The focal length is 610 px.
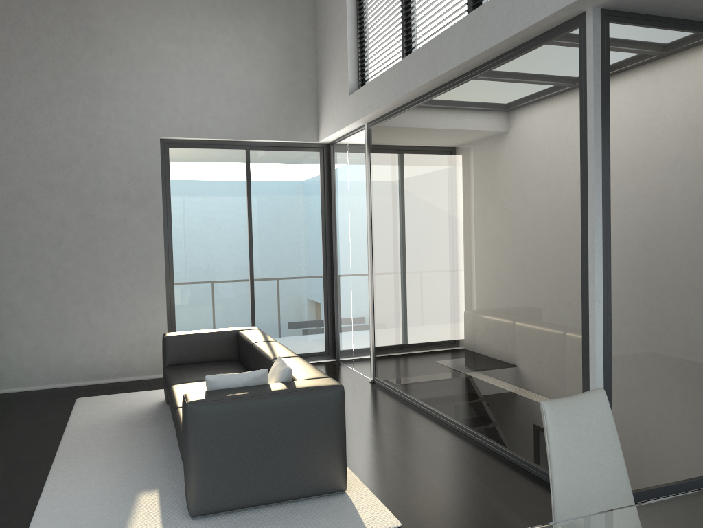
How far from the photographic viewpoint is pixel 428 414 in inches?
205

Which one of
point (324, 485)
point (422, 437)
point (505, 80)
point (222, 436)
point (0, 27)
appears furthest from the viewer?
point (0, 27)

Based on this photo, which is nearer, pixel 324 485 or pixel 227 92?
pixel 324 485

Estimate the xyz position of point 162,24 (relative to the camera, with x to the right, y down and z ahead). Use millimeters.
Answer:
(-2108, -2667, 6786)

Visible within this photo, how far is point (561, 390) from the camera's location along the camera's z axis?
357 centimetres

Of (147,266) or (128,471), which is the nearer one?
(128,471)

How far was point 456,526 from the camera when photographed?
10.5 feet

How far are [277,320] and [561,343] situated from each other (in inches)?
176

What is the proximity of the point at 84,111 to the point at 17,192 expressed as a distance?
1.10m

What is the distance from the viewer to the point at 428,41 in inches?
197

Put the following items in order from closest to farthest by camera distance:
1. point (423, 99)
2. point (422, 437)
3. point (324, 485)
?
point (324, 485) < point (422, 437) < point (423, 99)

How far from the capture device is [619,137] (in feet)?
10.8

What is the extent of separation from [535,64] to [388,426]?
9.53 feet

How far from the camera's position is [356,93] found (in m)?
6.13

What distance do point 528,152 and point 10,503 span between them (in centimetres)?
377

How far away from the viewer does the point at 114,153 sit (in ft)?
21.9

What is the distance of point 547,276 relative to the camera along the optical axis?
365 centimetres

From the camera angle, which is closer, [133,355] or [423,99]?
[423,99]

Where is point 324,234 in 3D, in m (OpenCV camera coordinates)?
(-0.34, -0.37, 7.63)

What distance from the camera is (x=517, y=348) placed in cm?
396

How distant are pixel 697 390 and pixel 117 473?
12.0 feet

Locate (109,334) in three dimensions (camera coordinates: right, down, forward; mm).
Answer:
(-2664, 775, 6702)

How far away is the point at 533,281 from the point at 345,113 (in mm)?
3392
